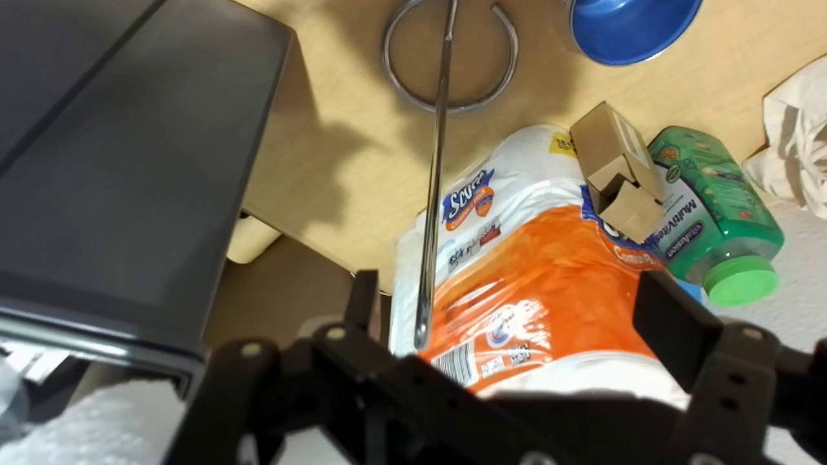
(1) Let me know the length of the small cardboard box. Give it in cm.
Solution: 15.1
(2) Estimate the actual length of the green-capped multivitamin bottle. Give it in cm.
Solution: 20.1
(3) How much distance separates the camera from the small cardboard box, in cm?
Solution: 47.0
